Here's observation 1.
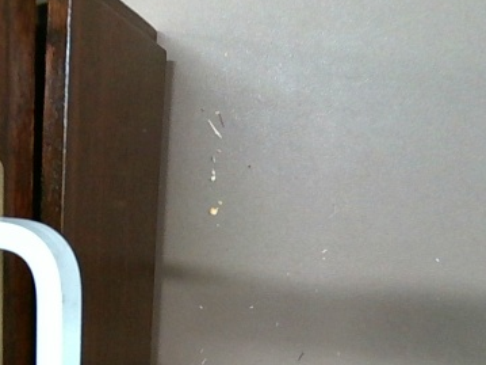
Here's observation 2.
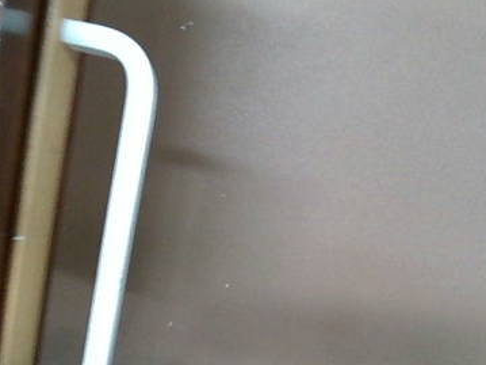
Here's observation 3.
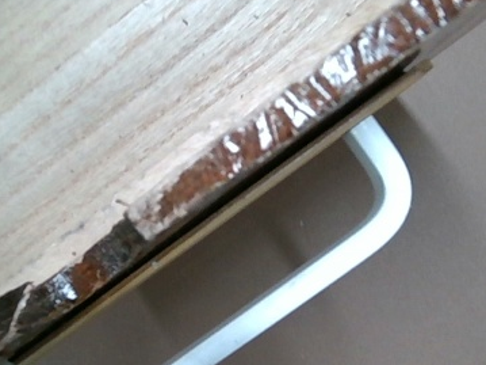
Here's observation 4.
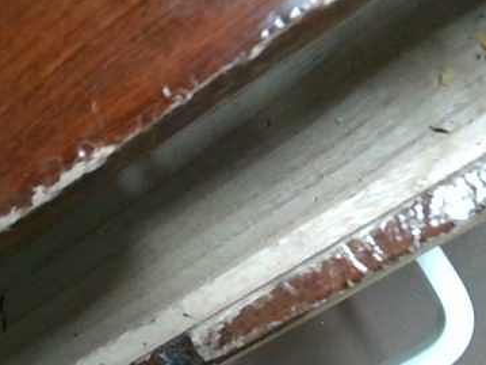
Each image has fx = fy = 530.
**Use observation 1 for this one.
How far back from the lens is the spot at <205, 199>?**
About 28.5 centimeters from the camera.

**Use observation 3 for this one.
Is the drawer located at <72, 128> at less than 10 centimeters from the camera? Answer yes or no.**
No.

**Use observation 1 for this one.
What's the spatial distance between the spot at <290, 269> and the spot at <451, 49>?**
Approximately 13.1 centimeters.

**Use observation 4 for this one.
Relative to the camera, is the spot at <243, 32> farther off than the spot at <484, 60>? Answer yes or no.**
No.

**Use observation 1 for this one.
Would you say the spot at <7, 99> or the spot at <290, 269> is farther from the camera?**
My answer is the spot at <290, 269>.

